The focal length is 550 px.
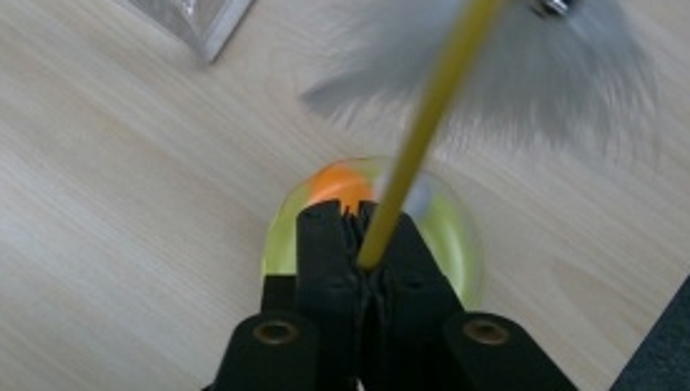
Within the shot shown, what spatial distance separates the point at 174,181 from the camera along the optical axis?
0.256 metres

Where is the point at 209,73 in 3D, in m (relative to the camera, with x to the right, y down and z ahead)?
(-0.065, -0.058, 0.259)

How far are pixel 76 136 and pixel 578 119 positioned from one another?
0.795ft

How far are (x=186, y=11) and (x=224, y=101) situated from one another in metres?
0.046

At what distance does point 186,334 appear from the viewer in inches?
10.03

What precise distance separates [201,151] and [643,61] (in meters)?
0.218

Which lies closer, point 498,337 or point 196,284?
point 498,337

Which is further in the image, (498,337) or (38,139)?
(38,139)

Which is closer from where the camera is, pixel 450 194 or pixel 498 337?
pixel 498 337

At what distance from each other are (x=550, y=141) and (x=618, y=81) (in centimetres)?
4.4

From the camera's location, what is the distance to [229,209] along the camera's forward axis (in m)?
0.258

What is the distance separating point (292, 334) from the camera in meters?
0.074

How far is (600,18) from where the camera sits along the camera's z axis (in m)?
0.277

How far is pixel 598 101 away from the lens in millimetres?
275

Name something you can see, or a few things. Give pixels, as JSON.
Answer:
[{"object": "yellow stick", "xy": [447, 73]}]

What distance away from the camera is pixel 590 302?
0.272 metres

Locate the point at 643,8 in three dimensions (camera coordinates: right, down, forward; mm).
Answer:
(144, -91, 279)

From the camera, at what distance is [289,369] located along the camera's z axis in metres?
0.066
